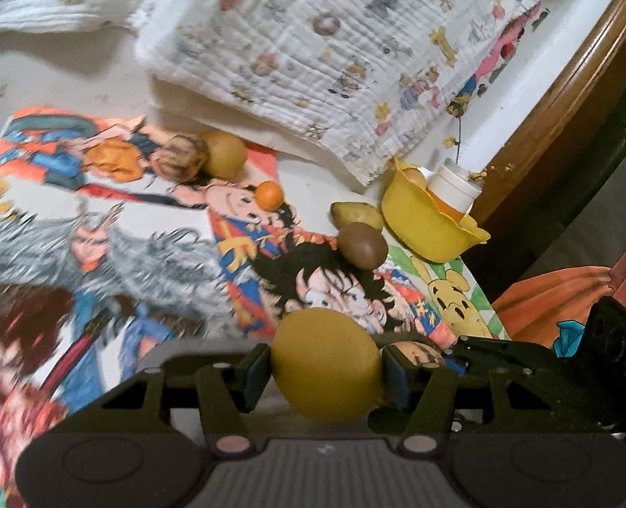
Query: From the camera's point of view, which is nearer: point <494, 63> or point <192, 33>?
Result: Point <192, 33> is closest.
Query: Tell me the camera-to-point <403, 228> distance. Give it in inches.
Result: Maybe 19.7 in.
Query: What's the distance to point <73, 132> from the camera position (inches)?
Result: I'd say 10.0 in.
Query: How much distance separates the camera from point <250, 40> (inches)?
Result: 11.3 in.
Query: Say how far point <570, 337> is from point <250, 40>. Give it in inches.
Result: Just about 33.3 in.
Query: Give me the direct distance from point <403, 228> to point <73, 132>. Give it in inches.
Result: 19.1 in
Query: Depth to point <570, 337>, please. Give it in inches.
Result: It's roughly 21.7 in from the lens.
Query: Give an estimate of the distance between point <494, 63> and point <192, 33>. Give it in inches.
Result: Around 20.7 in, point to point.
